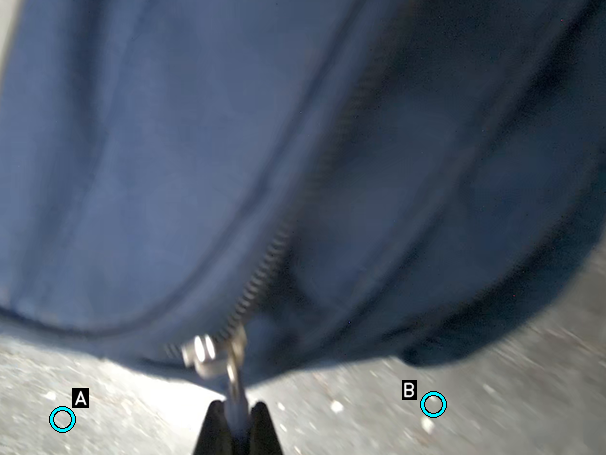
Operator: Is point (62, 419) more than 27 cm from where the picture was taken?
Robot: no
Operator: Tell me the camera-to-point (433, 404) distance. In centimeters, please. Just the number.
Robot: 20.3
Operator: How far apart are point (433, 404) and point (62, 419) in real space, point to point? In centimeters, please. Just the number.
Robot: 22.9
